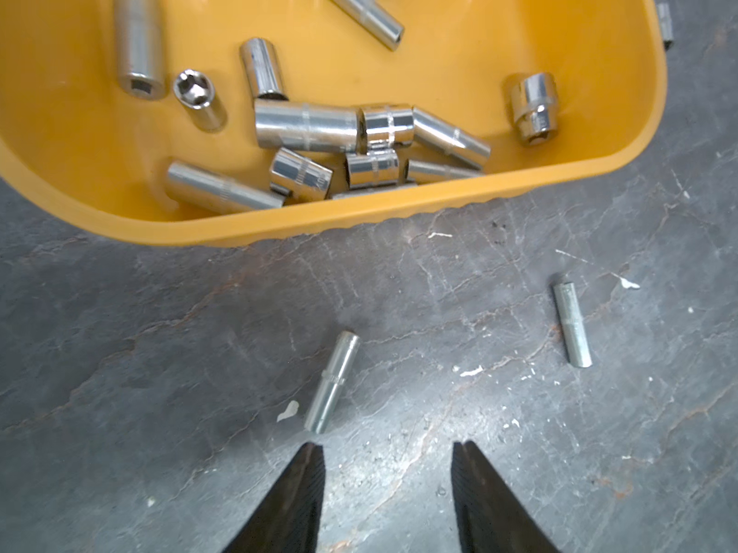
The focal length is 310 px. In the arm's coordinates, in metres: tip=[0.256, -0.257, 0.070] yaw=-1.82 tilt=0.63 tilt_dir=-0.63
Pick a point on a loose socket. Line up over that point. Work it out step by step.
Loose socket: pixel (332, 381)
Going straight down, the gripper lands at: (354, 400)
Offset right in the picture ≈ -0.012 m
Offset up in the picture ≈ 0.009 m
Picture right, in the arm's axes = (cos(yaw), sin(yaw)) = (cos(-1.82), sin(-1.82)) = (-0.247, -0.969)
Picture up, in the arm's axes = (-sin(yaw), cos(yaw)) = (0.969, -0.247)
Move = offset right * picture right + offset up * picture up = -0.012 * (-0.247, -0.969) + 0.009 * (0.969, -0.247) = (0.012, 0.009) m
Target = tip + move = (0.256, -0.257) + (0.012, 0.009) = (0.268, -0.248) m
Length of the move = sqrt(0.012^2 + 0.009^2) = 0.015 m
Lined up before the move (within 0.02 m)? 0.015 < 0.02, so yes
